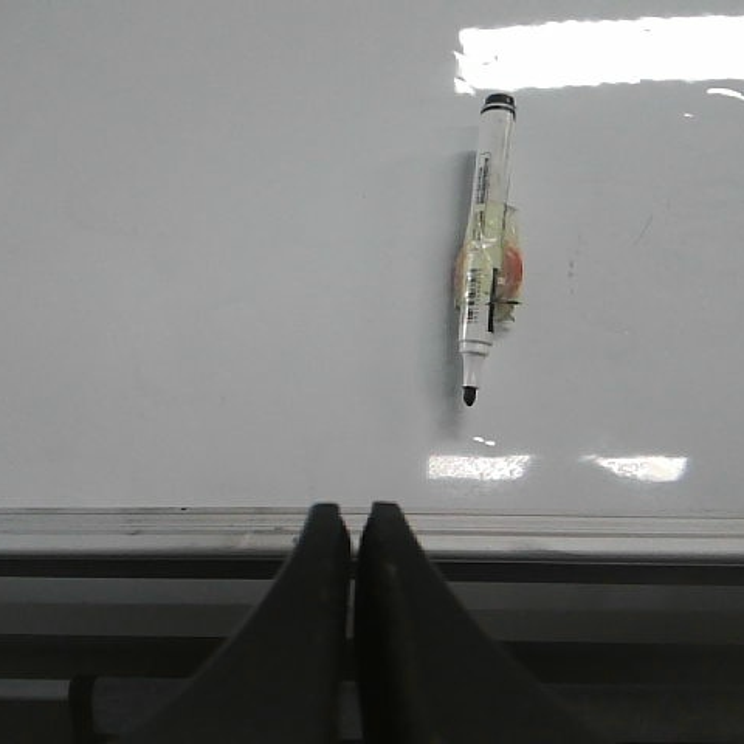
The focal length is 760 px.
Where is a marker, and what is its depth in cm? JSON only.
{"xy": [487, 270], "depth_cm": 32.0}
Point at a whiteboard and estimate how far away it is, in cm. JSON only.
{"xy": [160, 228], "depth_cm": 35.3}
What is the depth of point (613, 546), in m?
0.314
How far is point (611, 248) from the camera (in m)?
0.345
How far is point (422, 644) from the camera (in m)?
0.077
